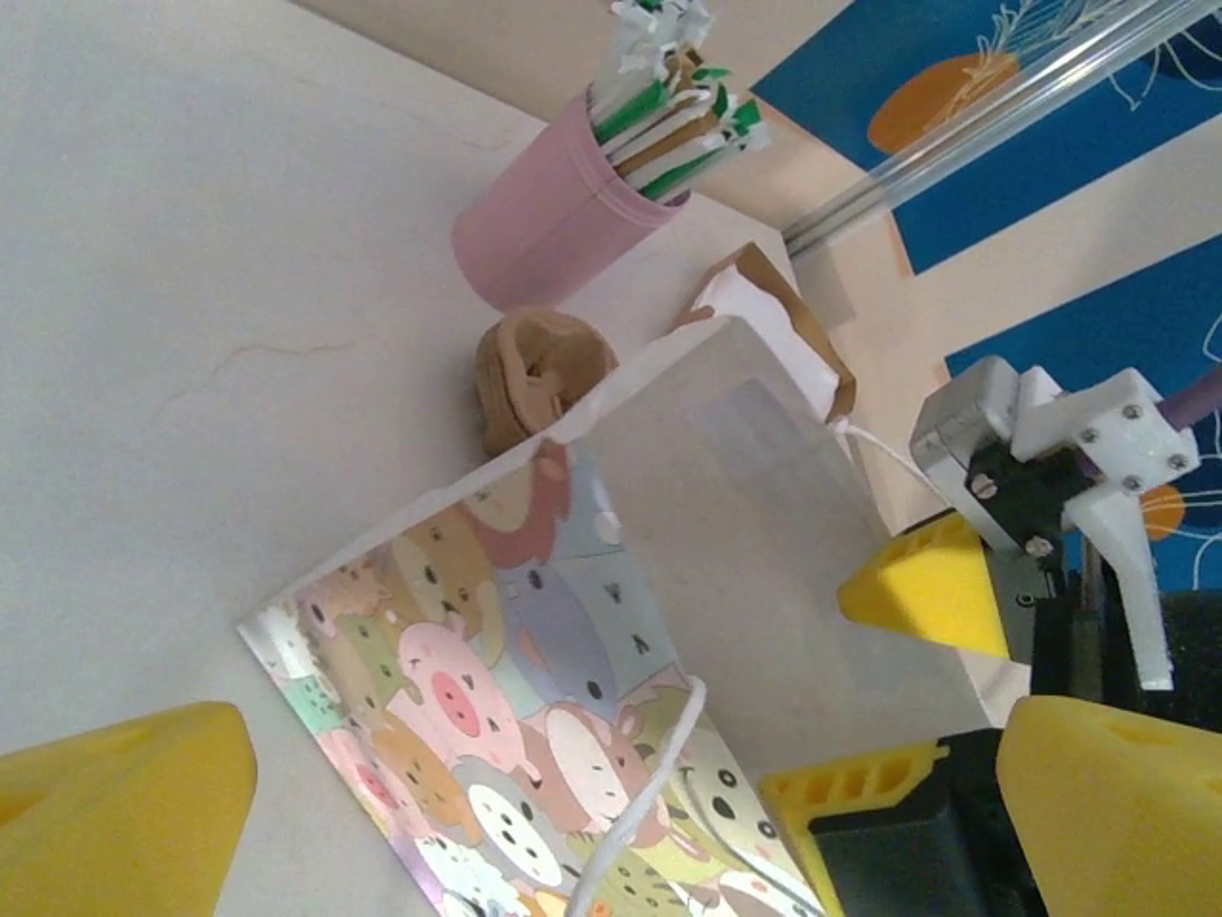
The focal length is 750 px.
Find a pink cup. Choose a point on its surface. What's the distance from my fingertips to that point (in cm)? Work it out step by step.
Where the fingertips would meet: at (624, 737), depth ≈ 9.4 cm
Pink cup: at (558, 218), depth ≈ 50.6 cm
Forward = object depth − fingertip depth = 50.6 − 9.4 = 41.2 cm
Right of the fingertips ≈ -3.8 cm
Down from the fingertips ≈ -19.6 cm
Distance = √(forward² + right² + down²) = √(41.2² + (-3.8)² + (-19.6)²) = 45.8 cm
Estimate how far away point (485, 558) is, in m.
0.228
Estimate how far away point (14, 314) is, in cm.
35.5
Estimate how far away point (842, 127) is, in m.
0.836
